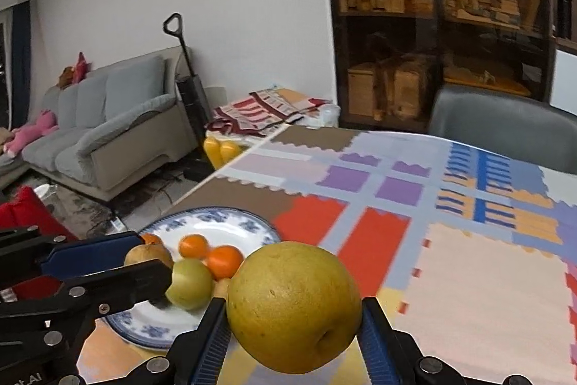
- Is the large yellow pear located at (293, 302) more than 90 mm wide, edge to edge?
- no
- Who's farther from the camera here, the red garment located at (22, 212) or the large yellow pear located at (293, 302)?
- the red garment
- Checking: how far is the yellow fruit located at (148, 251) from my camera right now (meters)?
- approx. 0.149 m
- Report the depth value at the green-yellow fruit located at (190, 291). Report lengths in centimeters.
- approx. 27.3 cm
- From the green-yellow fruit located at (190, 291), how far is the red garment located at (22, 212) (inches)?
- approx. 16.4 in
